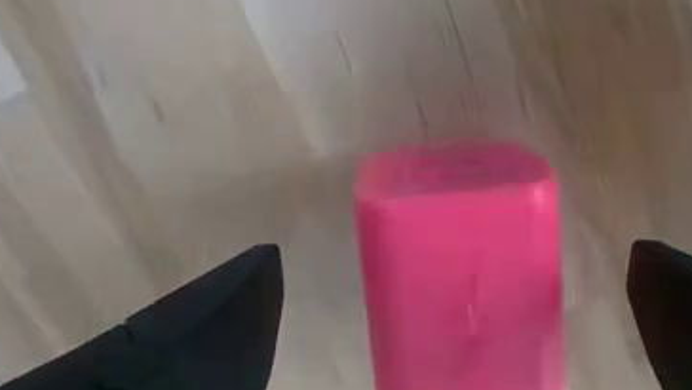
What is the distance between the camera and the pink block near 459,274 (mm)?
96 mm.
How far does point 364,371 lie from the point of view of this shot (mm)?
142 mm.
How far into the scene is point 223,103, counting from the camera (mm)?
125 mm.
